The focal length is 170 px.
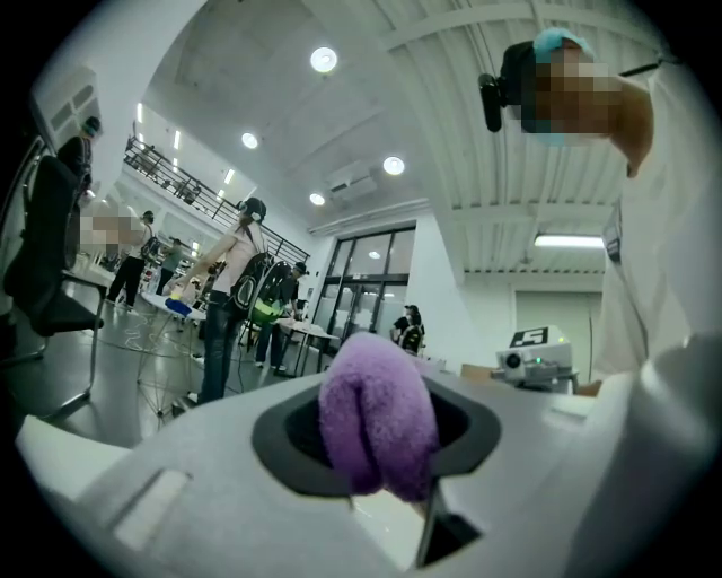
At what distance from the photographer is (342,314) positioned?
5.161m

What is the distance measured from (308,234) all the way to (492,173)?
6.177 m

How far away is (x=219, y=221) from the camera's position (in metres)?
3.762

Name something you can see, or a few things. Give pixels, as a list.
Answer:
- white ceiling (451,102)

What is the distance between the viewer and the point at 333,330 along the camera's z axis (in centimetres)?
513.2

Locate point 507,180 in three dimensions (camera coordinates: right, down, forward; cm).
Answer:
(140.6, -106.7, 127.3)

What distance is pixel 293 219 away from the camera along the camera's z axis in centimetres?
572.8

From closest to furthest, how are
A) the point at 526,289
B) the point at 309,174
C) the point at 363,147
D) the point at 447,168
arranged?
the point at 447,168
the point at 526,289
the point at 363,147
the point at 309,174

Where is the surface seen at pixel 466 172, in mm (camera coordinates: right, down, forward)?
(994, -1149, 1401)

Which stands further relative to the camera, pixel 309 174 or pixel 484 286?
pixel 309 174

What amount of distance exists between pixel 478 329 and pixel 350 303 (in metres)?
3.532

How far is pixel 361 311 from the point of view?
486.0 centimetres

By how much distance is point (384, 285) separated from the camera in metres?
4.744

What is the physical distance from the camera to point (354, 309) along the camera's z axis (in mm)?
4990

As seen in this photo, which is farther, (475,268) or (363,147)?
(363,147)

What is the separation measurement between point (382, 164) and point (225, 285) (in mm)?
4677

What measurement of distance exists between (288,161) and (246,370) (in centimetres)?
561.0

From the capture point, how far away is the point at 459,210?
187.8 cm
